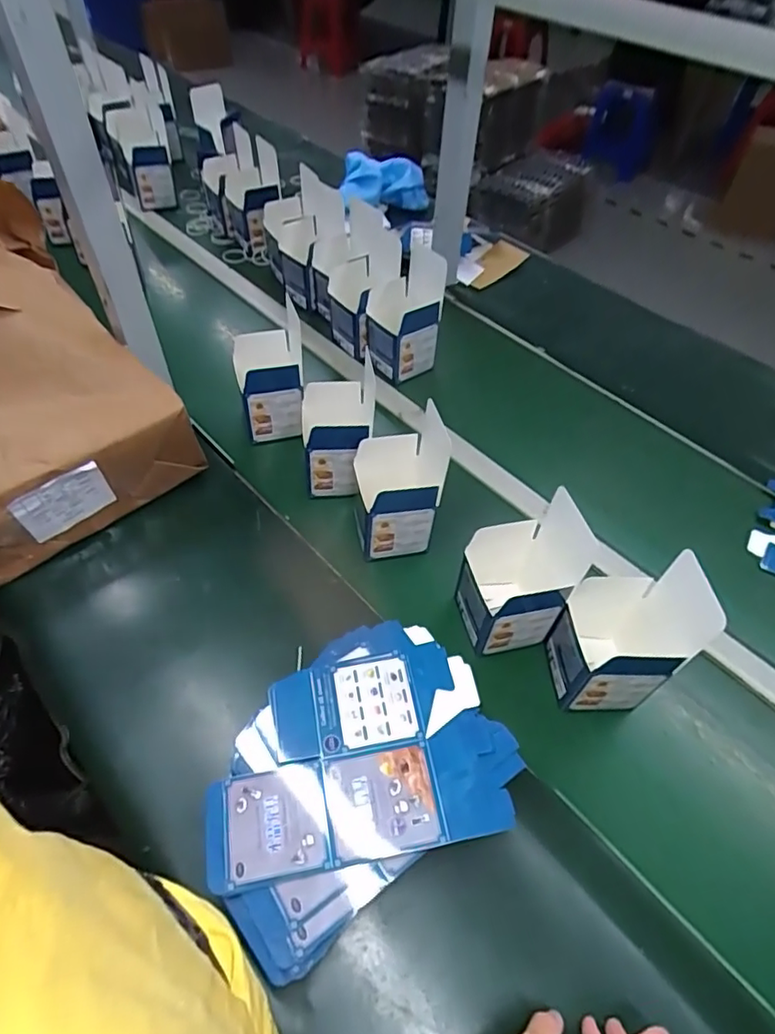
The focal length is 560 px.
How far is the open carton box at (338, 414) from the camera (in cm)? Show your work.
Endpoints: (367, 349), (312, 497)
True size ≈ 20.6 cm
Size in the image = sqrt((367 - 312)^2 + (497 - 349)^2) = 158 px
Distance = focal length * true size / size in the image = 560 * 20.6 / 158 = 73.0 cm
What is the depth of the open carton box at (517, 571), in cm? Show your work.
Endpoints: (459, 613), (597, 541)
True size ≈ 16.5 cm
Size in the image = sqrt((597 - 459)^2 + (613 - 541)^2) = 156 px
Distance = focal length * true size / size in the image = 560 * 16.5 / 156 = 59.2 cm
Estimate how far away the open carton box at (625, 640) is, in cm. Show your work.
Endpoints: (547, 662), (724, 611)
True size ≈ 18.3 cm
Size in the image = sqrt((724 - 547)^2 + (662 - 611)^2) = 184 px
Distance = focal length * true size / size in the image = 560 * 18.3 / 184 = 55.7 cm
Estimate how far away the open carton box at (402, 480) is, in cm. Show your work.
Endpoints: (425, 409), (428, 548)
True size ≈ 17.0 cm
Size in the image = sqrt((428 - 425)^2 + (548 - 409)^2) = 139 px
Distance = focal length * true size / size in the image = 560 * 17.0 / 139 = 68.5 cm
